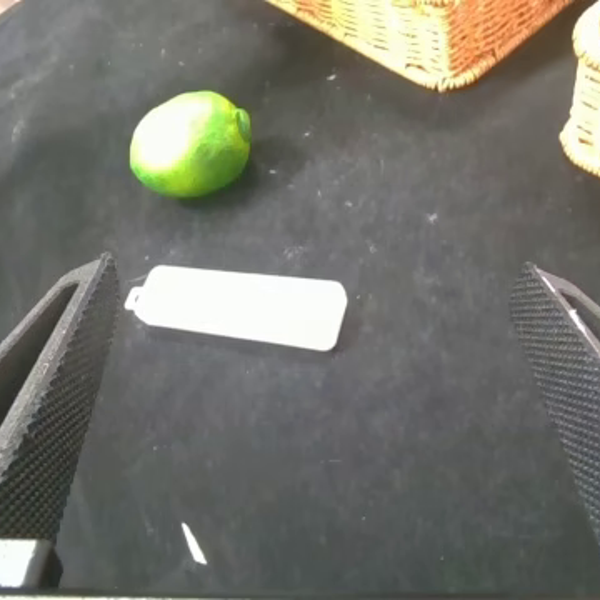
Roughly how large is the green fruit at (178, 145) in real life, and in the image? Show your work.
Physical span ≈ 7.4 cm
Edges: (132, 145), (249, 145)
Span in pixels = 249 - 132 = 117 px
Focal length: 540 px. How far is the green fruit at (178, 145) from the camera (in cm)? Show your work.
Distance = focal length · physical span / span in pixels = 540 · 7.4 / 117 = 34.2 cm
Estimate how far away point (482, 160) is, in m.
0.313
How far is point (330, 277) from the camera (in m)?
0.308
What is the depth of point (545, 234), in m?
0.276
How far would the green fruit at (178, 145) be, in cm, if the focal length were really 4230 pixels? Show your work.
Distance = focal length · physical span / span in pixels = 4230 · 7.4 / 117 = 267.5 cm
